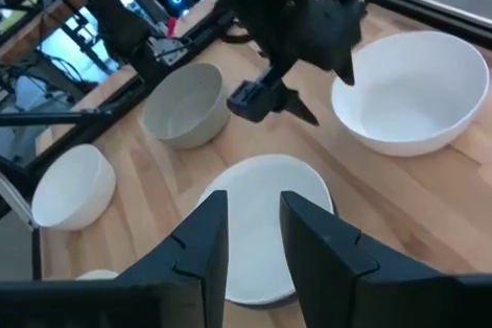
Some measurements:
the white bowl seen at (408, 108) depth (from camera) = 429 mm.
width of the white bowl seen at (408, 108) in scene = 156 mm.
